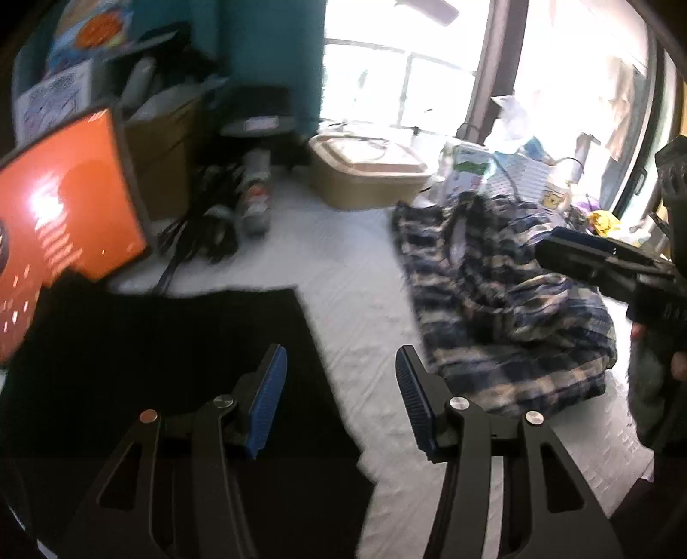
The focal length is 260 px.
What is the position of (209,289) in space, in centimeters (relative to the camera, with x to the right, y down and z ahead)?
(-11.7, 0.3, 21.8)

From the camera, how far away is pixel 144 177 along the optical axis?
0.200 meters

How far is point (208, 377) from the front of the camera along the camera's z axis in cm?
15.8

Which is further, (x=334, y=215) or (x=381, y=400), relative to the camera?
(x=334, y=215)

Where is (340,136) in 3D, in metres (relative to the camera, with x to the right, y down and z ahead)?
(0.000, -0.214, 0.337)

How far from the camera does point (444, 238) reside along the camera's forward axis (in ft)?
0.936

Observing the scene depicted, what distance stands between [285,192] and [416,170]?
0.609 feet

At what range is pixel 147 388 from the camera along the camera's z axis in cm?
14.2

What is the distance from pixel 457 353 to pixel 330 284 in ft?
0.412

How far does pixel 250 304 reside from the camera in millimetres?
209

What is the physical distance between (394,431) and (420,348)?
7.1cm

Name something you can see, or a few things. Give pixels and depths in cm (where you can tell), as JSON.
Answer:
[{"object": "black cloth", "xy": [163, 366], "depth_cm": 15.5}, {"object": "tan lidded bin", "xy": [369, 171], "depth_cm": 29.9}, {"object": "orange box", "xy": [64, 214]}, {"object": "plaid pants", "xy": [507, 301]}, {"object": "white bed sheet", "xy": [360, 267], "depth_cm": 25.8}]

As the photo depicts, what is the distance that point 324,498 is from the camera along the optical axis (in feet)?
0.388

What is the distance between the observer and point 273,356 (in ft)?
0.346

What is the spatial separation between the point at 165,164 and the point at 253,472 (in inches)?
11.11

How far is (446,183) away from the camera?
337 mm

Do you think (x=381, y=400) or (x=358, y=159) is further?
(x=358, y=159)

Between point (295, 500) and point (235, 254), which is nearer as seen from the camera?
point (295, 500)
